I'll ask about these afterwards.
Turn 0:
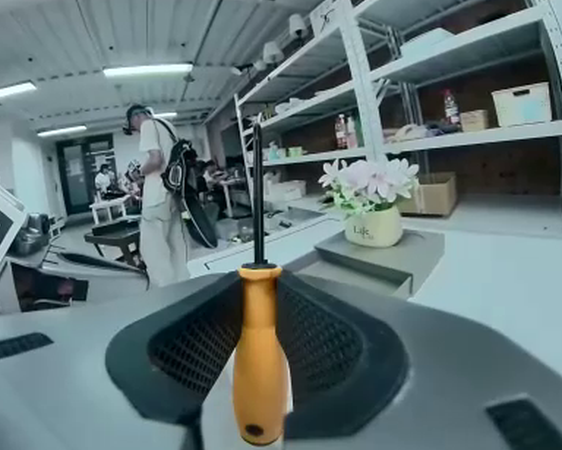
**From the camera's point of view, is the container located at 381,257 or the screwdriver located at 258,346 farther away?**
The container.

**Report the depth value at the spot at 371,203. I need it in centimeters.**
Approximately 42.8 cm.

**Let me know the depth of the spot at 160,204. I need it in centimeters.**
Approximately 155.6 cm.

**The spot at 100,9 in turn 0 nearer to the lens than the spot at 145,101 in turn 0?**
Yes.

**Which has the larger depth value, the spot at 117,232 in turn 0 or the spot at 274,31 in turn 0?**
The spot at 274,31 in turn 0.

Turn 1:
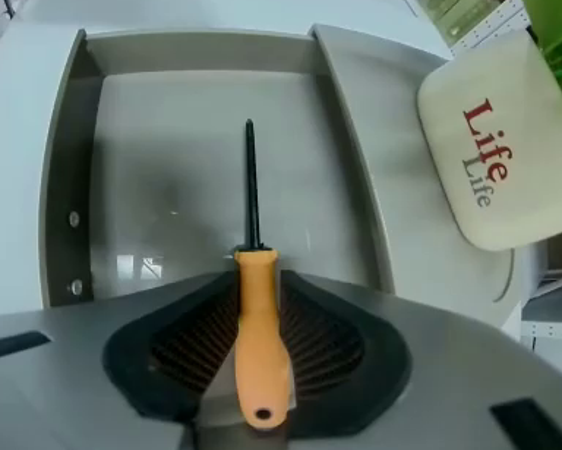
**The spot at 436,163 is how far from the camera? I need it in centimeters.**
Approximately 11.3 cm.

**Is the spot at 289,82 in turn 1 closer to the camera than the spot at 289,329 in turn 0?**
No.

